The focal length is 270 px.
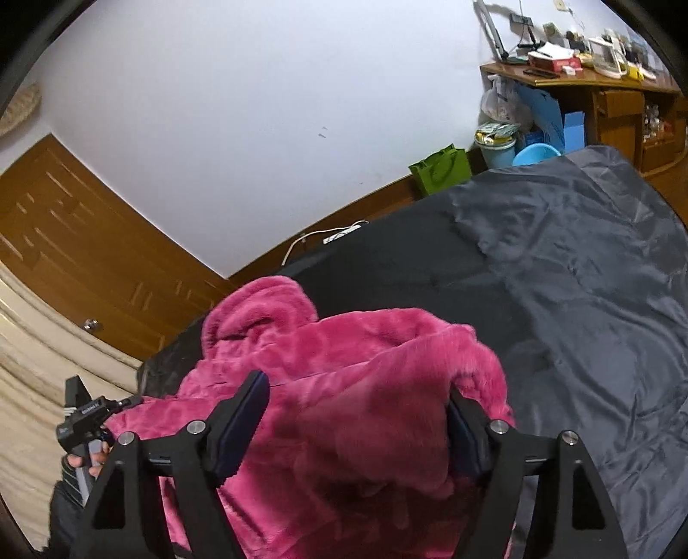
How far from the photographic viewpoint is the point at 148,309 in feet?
3.541

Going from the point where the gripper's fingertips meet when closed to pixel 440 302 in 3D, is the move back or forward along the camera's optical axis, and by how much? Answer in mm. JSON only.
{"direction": "forward", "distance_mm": 105}

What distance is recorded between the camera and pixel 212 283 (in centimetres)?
158.1

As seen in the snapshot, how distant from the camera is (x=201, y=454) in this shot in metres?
0.062

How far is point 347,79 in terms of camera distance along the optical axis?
0.882m

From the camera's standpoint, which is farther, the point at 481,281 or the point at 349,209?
the point at 349,209

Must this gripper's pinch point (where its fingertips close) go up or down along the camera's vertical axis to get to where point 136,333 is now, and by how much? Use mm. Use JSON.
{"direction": "down", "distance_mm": 132}

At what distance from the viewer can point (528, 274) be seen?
19.7 centimetres

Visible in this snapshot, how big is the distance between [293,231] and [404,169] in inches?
28.38

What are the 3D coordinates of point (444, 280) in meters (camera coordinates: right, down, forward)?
(0.093, -0.016, 0.243)

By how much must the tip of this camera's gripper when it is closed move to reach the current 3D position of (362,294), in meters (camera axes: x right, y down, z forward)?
(0.015, -0.040, 0.159)

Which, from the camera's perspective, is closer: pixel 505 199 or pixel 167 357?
pixel 505 199

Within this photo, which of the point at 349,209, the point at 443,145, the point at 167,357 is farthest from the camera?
the point at 349,209

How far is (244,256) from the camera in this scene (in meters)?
1.581

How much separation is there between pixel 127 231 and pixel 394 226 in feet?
4.879

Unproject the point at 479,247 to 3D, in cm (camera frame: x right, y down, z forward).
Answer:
(13.1, -5.0, 23.8)

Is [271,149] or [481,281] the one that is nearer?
[481,281]

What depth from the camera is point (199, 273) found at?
4.939 feet

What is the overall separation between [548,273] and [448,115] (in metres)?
1.250

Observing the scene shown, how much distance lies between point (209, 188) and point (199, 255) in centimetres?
48.2

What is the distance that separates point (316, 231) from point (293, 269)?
120.4 cm

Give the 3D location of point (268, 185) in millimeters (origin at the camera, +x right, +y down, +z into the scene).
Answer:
(-407, -579, 1255)

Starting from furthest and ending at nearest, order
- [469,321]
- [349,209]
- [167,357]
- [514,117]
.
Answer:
[349,209] > [514,117] > [167,357] > [469,321]

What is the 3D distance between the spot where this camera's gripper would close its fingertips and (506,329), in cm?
14.2

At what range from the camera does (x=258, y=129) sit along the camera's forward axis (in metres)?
1.006

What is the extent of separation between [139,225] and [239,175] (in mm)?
673

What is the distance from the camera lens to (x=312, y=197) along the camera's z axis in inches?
53.37
